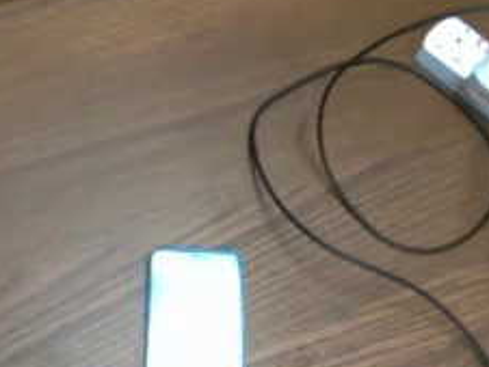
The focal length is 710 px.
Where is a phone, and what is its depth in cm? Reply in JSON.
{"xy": [193, 352], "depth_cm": 54.6}
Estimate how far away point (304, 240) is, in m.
0.61
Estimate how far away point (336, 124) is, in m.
0.67
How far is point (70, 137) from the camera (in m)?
0.61
